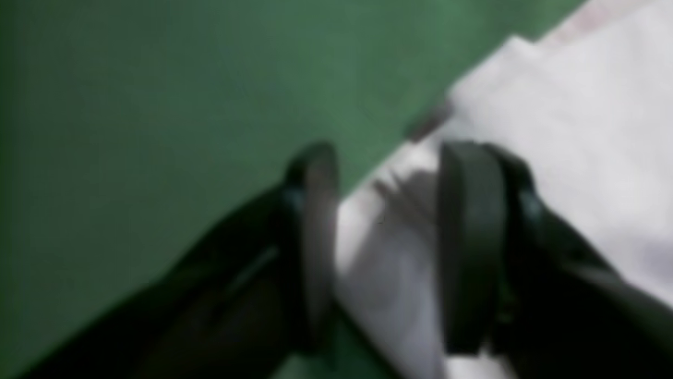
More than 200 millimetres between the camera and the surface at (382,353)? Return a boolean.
false
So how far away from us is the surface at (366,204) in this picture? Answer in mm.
126 millimetres
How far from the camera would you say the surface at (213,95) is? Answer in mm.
134 millimetres
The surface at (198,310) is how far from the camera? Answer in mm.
72 millimetres
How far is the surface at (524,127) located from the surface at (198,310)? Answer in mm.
93 millimetres
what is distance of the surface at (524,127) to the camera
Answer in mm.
126 millimetres
